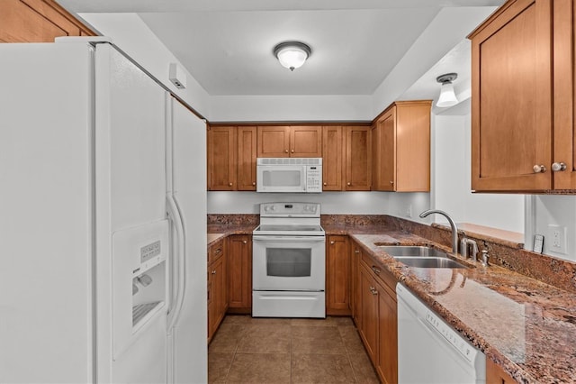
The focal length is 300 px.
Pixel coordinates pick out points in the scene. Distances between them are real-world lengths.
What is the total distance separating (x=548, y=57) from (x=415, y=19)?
4.00 ft

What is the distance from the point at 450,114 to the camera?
2.71 m

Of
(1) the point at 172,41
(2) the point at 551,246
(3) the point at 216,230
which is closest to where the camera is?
(2) the point at 551,246

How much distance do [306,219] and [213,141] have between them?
1.55 m

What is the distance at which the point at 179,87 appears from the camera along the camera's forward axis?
275 centimetres

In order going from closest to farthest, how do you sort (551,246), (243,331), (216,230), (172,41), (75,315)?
(75,315) → (551,246) → (172,41) → (243,331) → (216,230)

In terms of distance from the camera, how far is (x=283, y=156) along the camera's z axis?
12.5ft

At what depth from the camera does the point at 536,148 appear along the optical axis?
1128 mm

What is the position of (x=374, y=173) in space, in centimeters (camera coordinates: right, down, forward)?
(103, -22, 362)

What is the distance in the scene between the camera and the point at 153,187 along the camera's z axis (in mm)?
1122

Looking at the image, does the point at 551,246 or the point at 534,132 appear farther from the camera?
the point at 551,246

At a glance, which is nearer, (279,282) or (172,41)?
(172,41)

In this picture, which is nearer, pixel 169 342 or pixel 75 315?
pixel 75 315

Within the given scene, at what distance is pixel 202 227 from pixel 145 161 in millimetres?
726

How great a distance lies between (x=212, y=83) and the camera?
3357 mm

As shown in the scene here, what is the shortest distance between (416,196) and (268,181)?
1668mm

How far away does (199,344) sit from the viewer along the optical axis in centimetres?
167

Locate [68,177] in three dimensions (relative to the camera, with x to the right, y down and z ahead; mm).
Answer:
(-612, -41, 849)

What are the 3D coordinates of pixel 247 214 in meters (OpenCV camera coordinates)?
(-0.56, 0.31, 4.12)

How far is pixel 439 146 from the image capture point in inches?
108

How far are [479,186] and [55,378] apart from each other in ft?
5.94

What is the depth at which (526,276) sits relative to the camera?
1.57 meters

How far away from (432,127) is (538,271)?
1.63 meters
